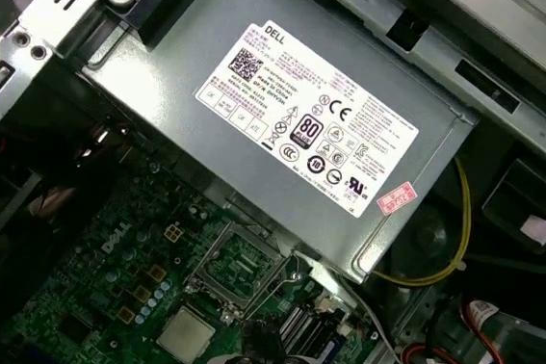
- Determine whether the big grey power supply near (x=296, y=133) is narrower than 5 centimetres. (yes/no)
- no
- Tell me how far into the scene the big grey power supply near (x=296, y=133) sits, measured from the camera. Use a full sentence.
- From the viewpoint of this photo, the big grey power supply near (x=296, y=133) is 14.7 centimetres away.
